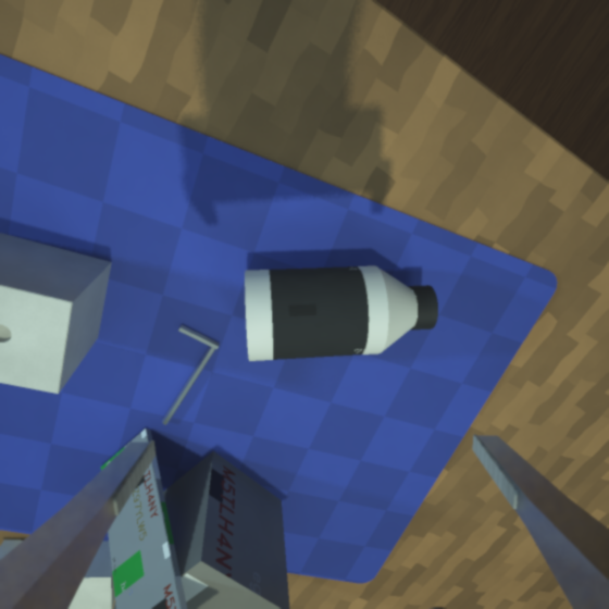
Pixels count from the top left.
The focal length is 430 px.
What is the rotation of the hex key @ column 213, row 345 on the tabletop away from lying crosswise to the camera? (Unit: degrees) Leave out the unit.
56
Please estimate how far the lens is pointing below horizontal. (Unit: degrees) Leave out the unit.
66
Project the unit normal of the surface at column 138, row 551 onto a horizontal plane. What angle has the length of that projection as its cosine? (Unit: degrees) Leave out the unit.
28
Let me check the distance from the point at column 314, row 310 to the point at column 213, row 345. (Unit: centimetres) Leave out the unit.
9.6
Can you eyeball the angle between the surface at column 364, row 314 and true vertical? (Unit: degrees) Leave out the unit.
71
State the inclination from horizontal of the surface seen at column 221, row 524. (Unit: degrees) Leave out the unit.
90
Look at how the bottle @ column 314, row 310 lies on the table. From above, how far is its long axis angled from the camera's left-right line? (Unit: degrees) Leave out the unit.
0
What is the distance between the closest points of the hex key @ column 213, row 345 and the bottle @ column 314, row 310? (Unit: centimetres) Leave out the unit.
2.6
